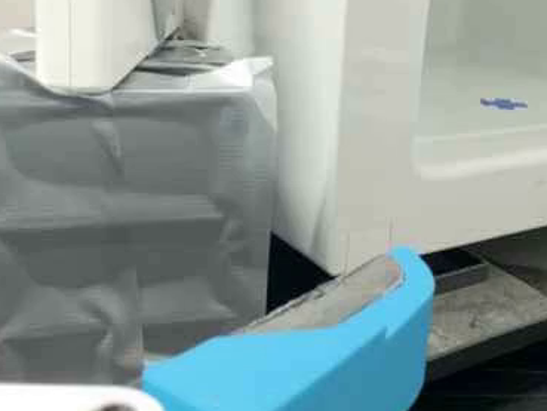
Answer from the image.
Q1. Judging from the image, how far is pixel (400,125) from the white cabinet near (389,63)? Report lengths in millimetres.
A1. 23 mm

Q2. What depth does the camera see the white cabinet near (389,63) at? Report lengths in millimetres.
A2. 207 mm

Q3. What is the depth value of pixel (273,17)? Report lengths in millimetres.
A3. 232 mm

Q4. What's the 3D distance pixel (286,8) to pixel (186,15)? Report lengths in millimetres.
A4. 94 mm

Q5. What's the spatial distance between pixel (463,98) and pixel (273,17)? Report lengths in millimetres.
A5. 162 mm

